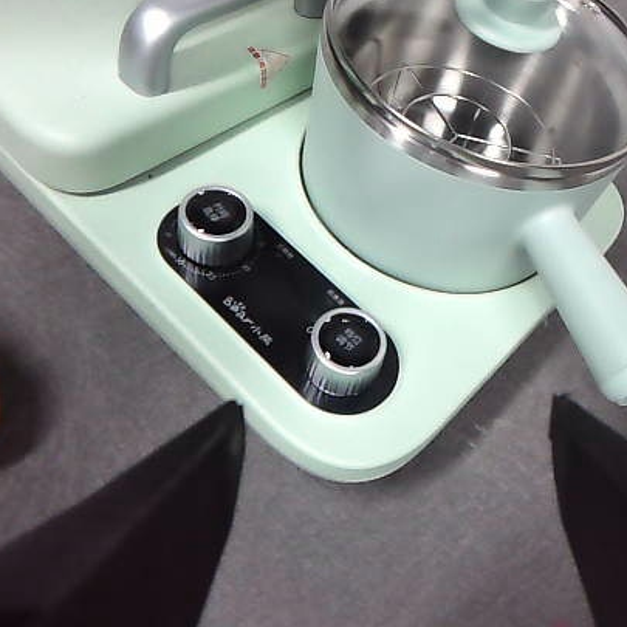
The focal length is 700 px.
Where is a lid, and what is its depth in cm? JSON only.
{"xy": [420, 39], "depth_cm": 36.3}
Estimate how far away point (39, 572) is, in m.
0.07
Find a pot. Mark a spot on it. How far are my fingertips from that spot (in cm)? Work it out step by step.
Where the fingertips would meet: at (401, 422), depth ≈ 12.3 cm
Pot: at (485, 95), depth ≈ 37.7 cm
Ahead = object depth - fingertip depth = 37.7 - 12.3 = 25.4 cm
Right of the fingertips ≈ 4.7 cm
Down from the fingertips ≈ -11.6 cm
Total distance = sqrt(ahead^2 + right^2 + down^2) = sqrt(25.4^2 + 4.7^2 + (-11.6)^2) = 28.3 cm
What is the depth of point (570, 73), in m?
0.35
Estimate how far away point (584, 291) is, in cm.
28.6
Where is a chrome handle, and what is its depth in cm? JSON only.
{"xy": [195, 0], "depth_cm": 31.9}
